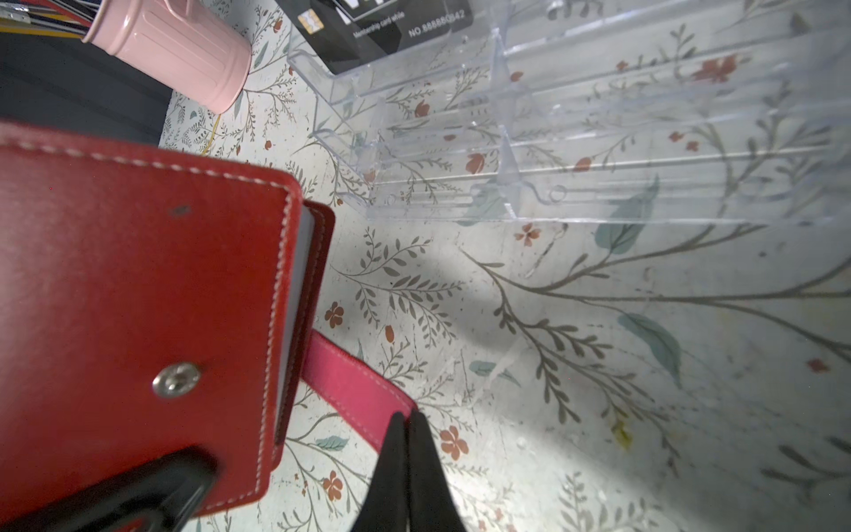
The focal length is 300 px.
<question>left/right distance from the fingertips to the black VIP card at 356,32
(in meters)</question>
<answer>Left: 0.028 m</answer>
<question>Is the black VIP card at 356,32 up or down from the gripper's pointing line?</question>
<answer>Up</answer>
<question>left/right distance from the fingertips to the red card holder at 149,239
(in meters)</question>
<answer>Left: 0.056 m</answer>
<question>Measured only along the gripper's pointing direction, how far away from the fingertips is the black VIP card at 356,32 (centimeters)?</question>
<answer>10.8 cm</answer>
